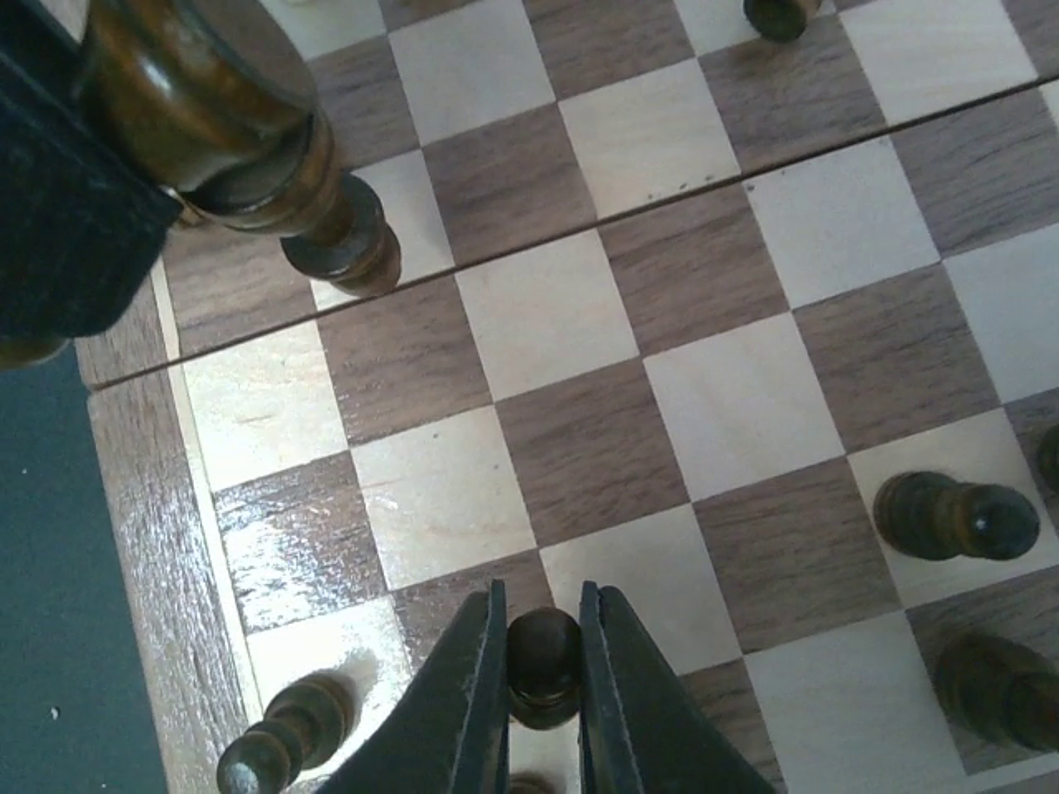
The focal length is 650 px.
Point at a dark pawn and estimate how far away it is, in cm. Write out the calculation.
Pixel: (932, 516)
Edges: (876, 516), (1038, 516)
Size in the image = 1038 − 876 = 162 px
Real size ≈ 2.6 cm
Distance = focal length × real size / size in the image = 650 × 2.6 / 162 = 10.4 cm
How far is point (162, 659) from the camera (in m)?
0.13
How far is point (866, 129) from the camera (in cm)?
13.0
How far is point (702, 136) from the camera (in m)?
0.13
